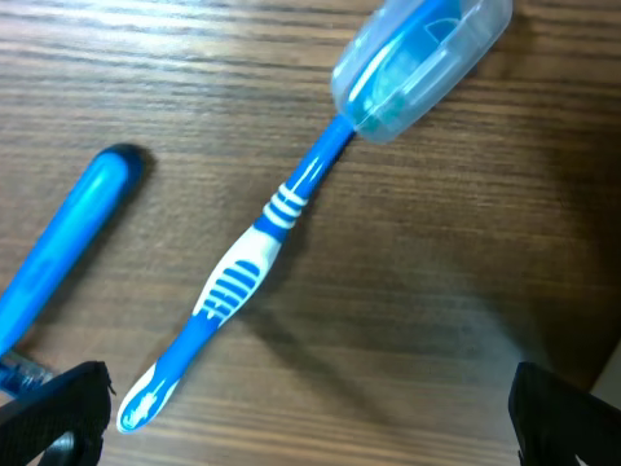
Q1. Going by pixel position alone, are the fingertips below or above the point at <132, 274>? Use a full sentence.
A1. The fingertips appear below the point at <132, 274> in the picture.

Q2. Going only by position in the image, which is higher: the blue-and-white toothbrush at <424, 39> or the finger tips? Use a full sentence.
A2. In the image, the blue-and-white toothbrush at <424, 39> appears higher than the finger tips.

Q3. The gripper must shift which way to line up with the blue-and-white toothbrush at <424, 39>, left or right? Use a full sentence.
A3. The side of the gripper that the blue-and-white toothbrush at <424, 39> is on is the right.

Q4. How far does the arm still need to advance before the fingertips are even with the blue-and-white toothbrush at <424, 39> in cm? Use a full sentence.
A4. Looking down the gripper's axis, the fingertips are behind the blue-and-white toothbrush at <424, 39> by 1.2 cm.

